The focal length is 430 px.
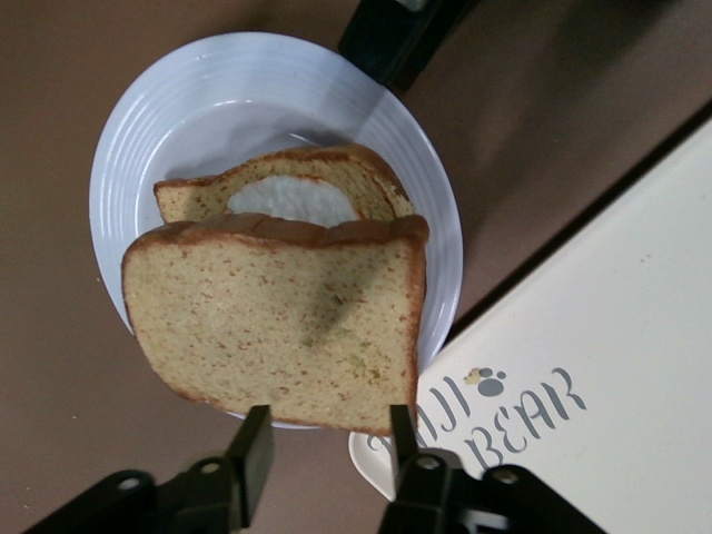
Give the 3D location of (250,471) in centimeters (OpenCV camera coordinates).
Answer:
(-3.2, 6.0, 12.8)

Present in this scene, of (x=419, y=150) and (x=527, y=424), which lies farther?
(x=527, y=424)

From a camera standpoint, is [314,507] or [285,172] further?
[314,507]

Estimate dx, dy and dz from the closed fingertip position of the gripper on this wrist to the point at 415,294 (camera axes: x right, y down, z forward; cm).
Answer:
(3.4, -4.9, 1.5)

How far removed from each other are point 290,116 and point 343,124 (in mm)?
28

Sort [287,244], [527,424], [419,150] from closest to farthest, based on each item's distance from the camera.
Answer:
1. [287,244]
2. [419,150]
3. [527,424]

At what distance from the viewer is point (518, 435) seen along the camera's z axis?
10.18 inches

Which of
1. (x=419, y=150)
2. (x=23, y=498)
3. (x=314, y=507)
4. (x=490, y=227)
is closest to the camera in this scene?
(x=419, y=150)

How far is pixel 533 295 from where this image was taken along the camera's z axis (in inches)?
9.10

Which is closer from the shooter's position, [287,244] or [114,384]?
[287,244]

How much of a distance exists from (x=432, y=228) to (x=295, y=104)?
9.1cm

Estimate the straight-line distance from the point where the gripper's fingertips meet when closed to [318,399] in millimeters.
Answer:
51

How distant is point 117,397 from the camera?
1.140ft

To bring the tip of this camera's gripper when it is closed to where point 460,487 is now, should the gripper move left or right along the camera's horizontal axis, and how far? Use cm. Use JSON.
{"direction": "right", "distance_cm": 3.7}

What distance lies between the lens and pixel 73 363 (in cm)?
34.9

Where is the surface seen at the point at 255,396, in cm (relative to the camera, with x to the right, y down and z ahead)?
(-5.4, 6.6, 22.3)

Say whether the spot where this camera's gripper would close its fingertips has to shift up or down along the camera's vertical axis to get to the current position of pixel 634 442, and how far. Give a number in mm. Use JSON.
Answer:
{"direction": "down", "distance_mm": 39}

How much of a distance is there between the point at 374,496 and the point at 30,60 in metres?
0.37

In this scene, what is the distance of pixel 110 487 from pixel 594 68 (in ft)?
0.79

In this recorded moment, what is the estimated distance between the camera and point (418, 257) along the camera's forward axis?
0.17m

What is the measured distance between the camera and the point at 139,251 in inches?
7.70

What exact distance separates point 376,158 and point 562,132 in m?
0.09

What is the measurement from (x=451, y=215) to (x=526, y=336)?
0.281 ft

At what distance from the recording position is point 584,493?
26.0cm

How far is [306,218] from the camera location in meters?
0.20

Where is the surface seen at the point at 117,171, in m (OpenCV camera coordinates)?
(-0.139, -0.056, 0.247)

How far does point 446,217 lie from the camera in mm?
209
